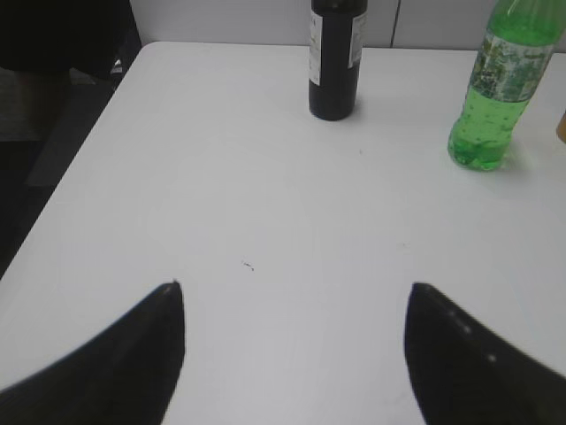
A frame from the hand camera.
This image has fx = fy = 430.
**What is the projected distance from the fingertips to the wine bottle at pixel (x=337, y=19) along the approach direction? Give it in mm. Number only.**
367

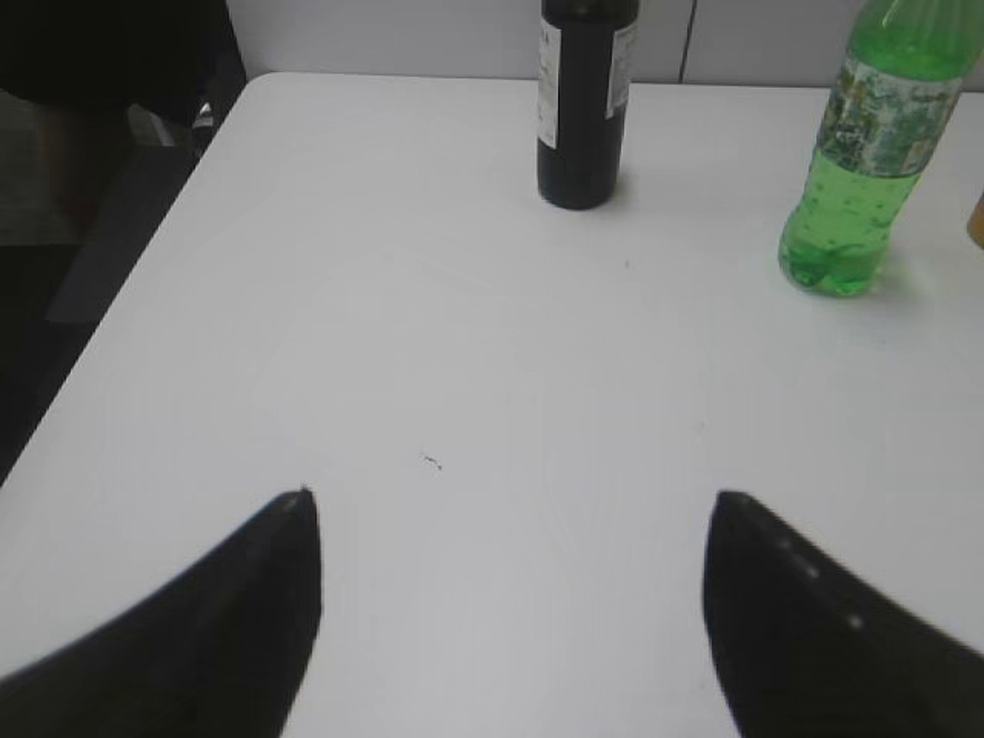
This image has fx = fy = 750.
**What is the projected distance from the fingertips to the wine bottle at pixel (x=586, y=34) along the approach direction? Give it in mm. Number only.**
367

